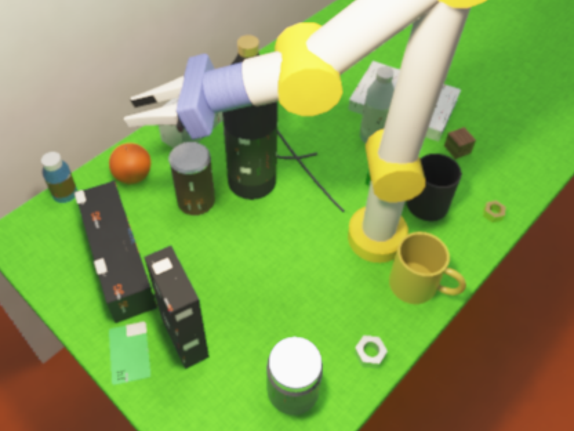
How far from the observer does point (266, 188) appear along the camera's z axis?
3.497 ft

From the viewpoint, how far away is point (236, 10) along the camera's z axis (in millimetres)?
1495

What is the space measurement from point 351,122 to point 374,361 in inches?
19.28

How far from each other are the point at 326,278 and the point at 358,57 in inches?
16.62

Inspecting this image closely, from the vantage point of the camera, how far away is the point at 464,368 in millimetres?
1818

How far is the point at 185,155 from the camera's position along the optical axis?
973 millimetres

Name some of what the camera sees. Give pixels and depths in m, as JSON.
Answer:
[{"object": "block", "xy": [460, 142], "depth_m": 1.118}, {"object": "bottle", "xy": [377, 102], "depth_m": 1.070}, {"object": "box", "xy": [178, 305], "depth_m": 0.758}]

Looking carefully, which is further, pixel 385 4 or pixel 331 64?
pixel 331 64

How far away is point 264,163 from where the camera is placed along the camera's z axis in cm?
100.7

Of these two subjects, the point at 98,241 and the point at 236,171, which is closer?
the point at 98,241

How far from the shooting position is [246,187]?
3.440ft

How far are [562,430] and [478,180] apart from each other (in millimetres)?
970

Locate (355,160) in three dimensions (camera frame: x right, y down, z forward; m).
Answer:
(0.126, -0.101, 1.135)

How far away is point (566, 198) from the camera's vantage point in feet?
7.176

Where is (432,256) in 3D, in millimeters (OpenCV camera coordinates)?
(226, 63, 969)

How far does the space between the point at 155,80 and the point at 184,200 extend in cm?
52.1

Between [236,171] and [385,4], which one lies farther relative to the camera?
[236,171]

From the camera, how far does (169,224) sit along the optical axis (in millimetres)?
1043
